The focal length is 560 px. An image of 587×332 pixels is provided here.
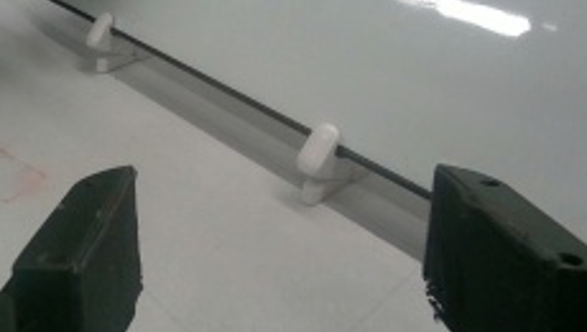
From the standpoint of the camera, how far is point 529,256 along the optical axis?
7.7 cm

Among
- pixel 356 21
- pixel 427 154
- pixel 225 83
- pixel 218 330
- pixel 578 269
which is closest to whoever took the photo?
pixel 578 269

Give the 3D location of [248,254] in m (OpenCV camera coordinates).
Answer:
(-0.018, 0.036, 0.223)

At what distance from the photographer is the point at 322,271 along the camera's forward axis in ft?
0.715

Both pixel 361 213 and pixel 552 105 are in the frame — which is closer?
pixel 552 105

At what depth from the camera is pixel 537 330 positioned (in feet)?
0.248

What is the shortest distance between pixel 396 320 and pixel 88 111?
19.9cm

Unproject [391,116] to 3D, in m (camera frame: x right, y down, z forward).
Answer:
(0.038, -0.020, 0.227)

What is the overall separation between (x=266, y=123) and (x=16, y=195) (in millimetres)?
129

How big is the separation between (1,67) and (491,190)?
0.328 meters

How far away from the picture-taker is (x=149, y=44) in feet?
0.990

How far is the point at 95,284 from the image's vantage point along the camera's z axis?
72 mm

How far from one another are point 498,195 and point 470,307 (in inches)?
0.72

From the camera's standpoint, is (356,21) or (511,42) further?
(356,21)

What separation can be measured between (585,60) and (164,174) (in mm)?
175

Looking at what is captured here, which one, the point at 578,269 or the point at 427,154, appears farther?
the point at 427,154

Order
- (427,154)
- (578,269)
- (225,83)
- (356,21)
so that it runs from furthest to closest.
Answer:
(225,83) > (356,21) > (427,154) > (578,269)

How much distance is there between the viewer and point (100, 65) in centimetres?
33.0

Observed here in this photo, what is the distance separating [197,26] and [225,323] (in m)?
0.160

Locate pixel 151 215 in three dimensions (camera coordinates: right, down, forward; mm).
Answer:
(-62, 22, 237)

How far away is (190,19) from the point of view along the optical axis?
0.290m

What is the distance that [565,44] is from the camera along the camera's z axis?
20.2 cm

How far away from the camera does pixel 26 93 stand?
310 mm
